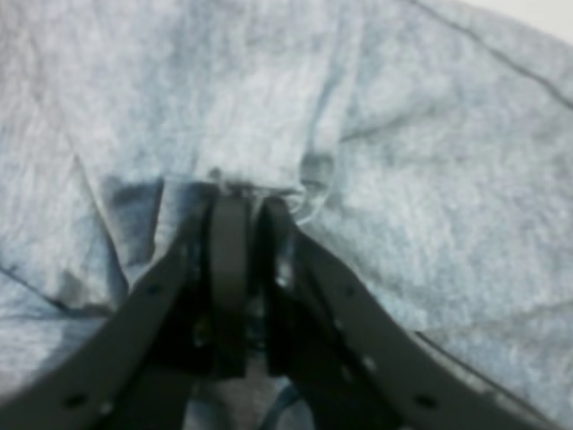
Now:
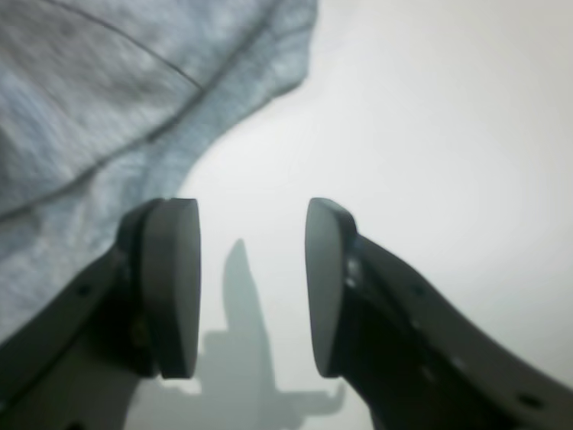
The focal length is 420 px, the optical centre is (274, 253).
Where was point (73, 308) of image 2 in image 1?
on the gripper
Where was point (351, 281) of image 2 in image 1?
on the gripper
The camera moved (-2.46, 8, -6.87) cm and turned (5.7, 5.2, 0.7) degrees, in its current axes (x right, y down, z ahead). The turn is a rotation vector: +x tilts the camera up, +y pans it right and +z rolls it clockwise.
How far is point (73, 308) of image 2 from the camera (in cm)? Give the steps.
Same point in image 1: it moves with the camera, so can't triangulate
Depth by eye ~ 7.5 cm
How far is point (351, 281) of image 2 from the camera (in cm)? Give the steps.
Same point in image 1: it moves with the camera, so can't triangulate
Depth by eye ~ 8.4 cm
